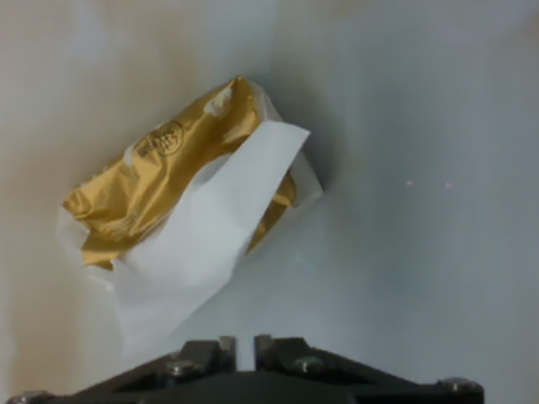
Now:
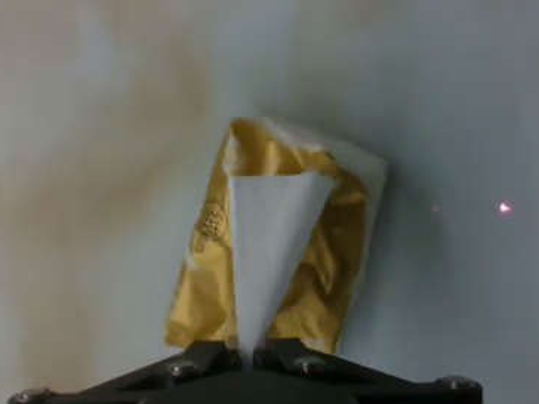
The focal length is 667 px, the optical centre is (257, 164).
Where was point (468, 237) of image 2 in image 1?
[431, 210]
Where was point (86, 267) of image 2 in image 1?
[76, 235]
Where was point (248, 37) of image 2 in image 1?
[234, 22]
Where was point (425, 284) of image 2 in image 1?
[392, 253]
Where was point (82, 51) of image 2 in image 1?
[75, 29]
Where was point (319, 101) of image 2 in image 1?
[299, 83]
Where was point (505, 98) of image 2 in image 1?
[467, 85]
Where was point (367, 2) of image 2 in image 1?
out of view
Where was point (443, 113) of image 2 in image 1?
[411, 97]
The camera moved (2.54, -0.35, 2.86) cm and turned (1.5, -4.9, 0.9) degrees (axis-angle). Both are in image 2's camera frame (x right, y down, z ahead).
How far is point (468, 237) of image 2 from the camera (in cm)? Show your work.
Match in image 1: (431, 210)
Lens distortion: small
With the camera's turn undone = (431, 210) rotated by (-1.5, 4.9, -0.9) degrees = (495, 226)
Shift in x = 495 - 468 = 27 px
Pixels from centre = 495 - 257 = 238 px
Depth = (focal length * move right - pixels from centre * move ahead) / shift = (667 * 2.54 - 238 * 2.86) / 27 = (1694.18 - 680.68) / 27 = 1013.5 / 27 = 37.5 cm
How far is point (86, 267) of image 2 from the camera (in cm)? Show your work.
Match in image 1: (76, 235)
Lens distortion: small
With the camera's turn undone = (76, 235) rotated by (-1.5, 4.9, -0.9) degrees = (137, 254)
Shift in x = 137 - 86 = 51 px
Pixels from centre = 137 - 257 = -120 px
Depth = (focal length * move right - pixels from centre * move ahead) / shift = (667 * 2.54 - (-120) * 2.86) / 51 = (1694.18 - (-343.2)) / 51 = 2037.38 / 51 = 39.9 cm
